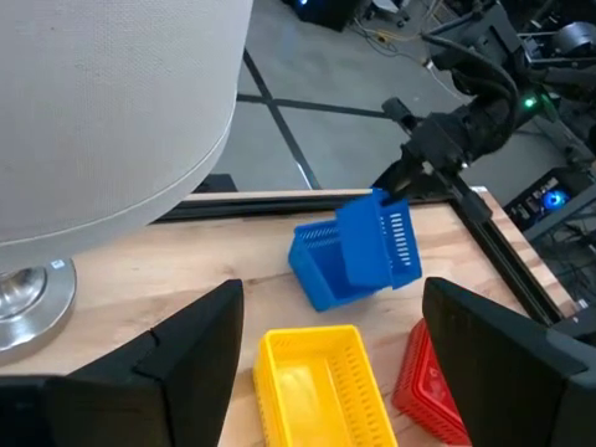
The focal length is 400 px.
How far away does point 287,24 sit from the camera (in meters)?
3.332

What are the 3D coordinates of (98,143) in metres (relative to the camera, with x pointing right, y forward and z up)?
(-0.063, 0.127, 0.025)

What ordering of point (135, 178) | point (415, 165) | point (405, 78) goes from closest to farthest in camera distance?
point (135, 178), point (415, 165), point (405, 78)

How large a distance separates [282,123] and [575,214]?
1690mm

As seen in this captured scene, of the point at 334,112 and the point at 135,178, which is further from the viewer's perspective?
the point at 334,112

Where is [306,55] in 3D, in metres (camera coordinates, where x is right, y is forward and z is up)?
(0.061, 3.129, 1.307)

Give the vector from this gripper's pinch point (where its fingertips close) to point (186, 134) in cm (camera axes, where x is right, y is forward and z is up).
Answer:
(-5.4, 5.1, 5.6)

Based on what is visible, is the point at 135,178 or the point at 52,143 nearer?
the point at 52,143

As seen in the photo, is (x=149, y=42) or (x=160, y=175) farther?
(x=160, y=175)

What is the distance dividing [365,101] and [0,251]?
3.190m

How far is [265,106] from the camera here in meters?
2.430

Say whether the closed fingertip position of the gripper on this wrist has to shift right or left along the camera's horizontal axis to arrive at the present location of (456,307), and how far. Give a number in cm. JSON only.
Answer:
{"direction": "right", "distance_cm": 2.5}

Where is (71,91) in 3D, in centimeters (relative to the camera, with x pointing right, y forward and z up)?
(-6.3, 11.1, 3.7)

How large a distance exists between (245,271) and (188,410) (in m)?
0.447

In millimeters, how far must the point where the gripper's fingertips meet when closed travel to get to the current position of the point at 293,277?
435

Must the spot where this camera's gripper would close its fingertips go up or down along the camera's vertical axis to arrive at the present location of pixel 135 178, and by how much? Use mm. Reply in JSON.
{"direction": "up", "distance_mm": 37}

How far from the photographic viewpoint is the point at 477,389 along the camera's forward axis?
8.0 cm

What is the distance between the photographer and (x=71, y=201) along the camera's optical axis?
131mm

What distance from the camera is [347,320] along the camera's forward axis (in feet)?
1.769

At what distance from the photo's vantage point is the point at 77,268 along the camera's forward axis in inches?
16.27

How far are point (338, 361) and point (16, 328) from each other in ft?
1.031

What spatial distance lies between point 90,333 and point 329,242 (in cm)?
30.0

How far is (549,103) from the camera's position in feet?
1.399

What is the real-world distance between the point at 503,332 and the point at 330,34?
393.7 centimetres

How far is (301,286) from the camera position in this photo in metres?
0.538

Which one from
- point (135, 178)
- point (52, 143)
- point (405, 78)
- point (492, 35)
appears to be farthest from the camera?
point (405, 78)

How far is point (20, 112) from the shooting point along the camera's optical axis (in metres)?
0.105
